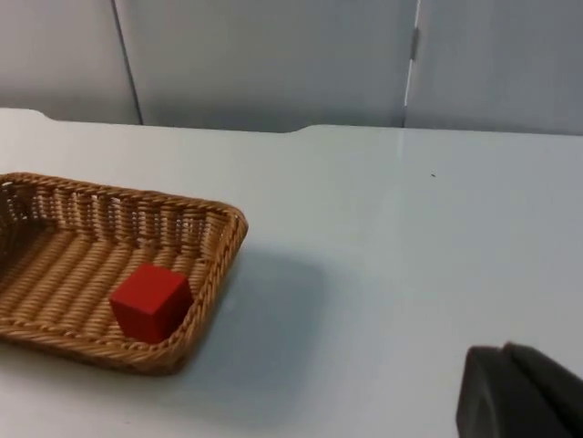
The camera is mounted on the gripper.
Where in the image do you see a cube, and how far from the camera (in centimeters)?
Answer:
(150,301), 47.3 centimetres
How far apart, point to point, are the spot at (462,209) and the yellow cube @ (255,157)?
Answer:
This image doesn't seem to have a yellow cube in it.
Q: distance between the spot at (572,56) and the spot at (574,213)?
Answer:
About 22.0 centimetres, straight-line.
